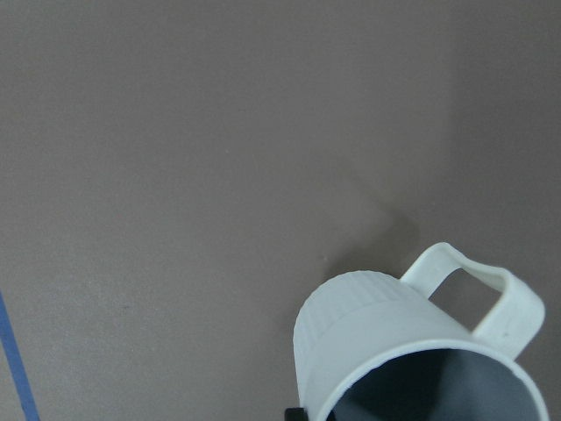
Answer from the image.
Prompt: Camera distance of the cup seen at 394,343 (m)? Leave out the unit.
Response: 0.138

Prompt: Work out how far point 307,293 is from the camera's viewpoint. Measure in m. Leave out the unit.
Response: 0.244

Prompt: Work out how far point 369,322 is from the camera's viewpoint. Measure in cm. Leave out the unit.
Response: 15.6

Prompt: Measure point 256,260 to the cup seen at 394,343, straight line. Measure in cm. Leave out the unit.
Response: 11.6

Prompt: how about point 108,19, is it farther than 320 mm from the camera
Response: nope

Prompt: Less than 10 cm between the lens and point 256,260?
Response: nope

